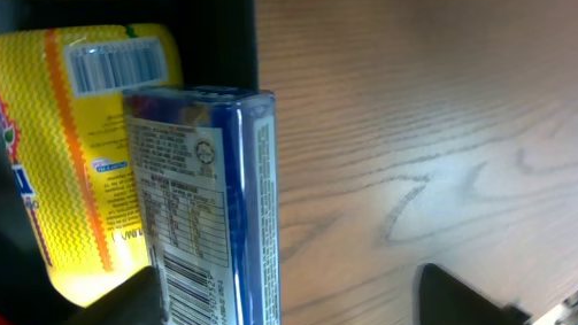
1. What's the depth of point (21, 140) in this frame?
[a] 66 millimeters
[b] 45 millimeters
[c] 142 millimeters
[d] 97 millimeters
d
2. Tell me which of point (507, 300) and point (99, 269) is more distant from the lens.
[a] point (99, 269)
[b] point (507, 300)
b
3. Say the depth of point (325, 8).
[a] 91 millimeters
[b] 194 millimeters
b
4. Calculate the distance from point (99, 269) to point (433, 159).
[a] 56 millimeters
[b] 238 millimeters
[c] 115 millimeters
b
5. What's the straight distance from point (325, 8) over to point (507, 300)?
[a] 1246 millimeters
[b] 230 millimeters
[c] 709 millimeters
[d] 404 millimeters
d
